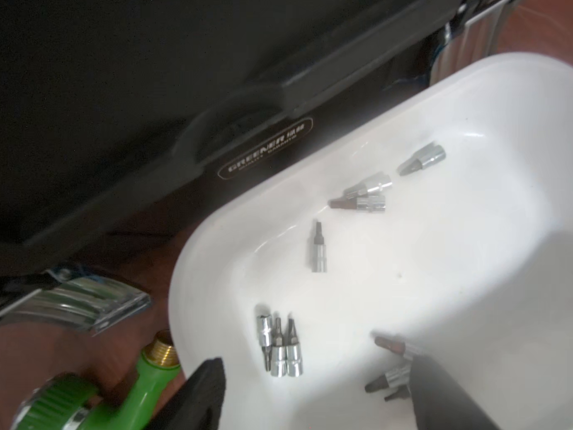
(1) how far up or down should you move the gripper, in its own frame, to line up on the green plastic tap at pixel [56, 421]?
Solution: Down by 10.2 cm.
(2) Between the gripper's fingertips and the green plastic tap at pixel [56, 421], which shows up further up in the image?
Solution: The gripper's fingertips.
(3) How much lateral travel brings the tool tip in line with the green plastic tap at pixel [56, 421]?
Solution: Left by 16.5 cm.
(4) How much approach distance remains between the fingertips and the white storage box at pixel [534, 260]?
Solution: About 9.0 cm.
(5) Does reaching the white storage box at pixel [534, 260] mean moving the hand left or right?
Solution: Right.
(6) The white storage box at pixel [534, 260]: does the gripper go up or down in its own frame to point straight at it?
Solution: Down.
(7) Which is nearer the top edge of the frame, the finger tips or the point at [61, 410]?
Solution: The finger tips.
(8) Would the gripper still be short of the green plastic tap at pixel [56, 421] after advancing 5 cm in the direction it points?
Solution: No.
